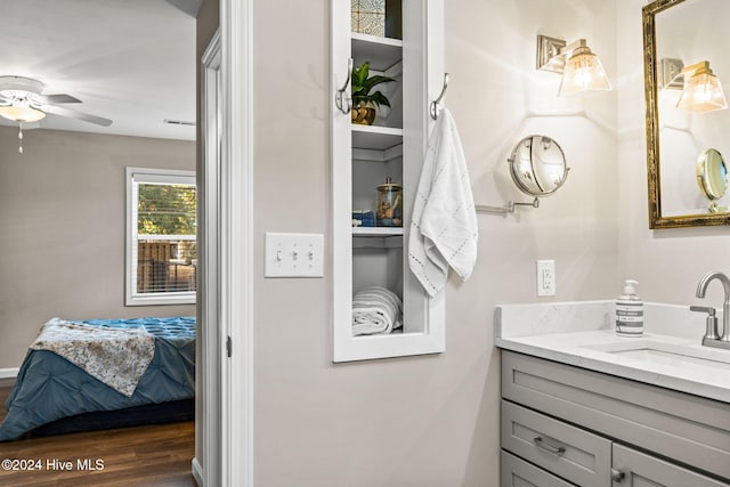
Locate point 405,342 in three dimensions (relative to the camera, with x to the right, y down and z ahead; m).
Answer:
(0.13, 0.31, 1.68)

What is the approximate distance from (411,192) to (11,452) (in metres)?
3.18

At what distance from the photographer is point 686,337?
1.83m

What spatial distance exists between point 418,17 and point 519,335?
112cm

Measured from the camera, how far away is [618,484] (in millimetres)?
1375

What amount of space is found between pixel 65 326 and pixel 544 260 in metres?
3.96

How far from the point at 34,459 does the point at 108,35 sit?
259 cm

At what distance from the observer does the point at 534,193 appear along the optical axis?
6.22 feet

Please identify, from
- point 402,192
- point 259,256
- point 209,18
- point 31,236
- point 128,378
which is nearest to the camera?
point 259,256

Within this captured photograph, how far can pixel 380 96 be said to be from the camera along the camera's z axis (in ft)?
6.14

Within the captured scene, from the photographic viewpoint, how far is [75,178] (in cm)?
567

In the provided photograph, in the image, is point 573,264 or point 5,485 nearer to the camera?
point 573,264

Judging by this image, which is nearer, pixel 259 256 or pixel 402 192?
pixel 259 256

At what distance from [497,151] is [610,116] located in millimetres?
573

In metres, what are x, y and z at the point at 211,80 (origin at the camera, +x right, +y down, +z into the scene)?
(-0.74, -0.79, 2.62)

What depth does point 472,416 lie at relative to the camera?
1799mm

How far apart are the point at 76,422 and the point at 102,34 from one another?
8.40ft

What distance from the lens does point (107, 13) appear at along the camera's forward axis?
2.96m

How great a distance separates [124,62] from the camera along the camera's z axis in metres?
3.72

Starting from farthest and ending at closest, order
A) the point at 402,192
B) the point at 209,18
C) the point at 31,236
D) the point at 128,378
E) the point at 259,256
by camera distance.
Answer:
1. the point at 31,236
2. the point at 128,378
3. the point at 209,18
4. the point at 402,192
5. the point at 259,256

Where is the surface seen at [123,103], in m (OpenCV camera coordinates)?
(-2.10, -1.22, 4.73)

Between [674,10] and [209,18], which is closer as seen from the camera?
[674,10]

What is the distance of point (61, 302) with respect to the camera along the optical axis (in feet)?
18.3
